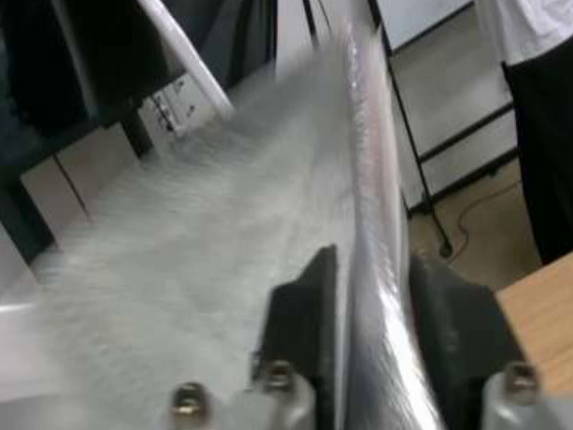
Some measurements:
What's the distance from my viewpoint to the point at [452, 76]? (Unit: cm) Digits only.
250.3
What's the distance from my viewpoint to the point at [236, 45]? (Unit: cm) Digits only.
108.8
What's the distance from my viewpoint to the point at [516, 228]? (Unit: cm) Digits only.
206.1
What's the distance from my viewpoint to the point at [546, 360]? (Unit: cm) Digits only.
47.9
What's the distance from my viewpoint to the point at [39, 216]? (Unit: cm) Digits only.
84.0
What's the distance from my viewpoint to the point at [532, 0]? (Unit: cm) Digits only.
91.2
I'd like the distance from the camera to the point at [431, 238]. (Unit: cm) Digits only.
239.7
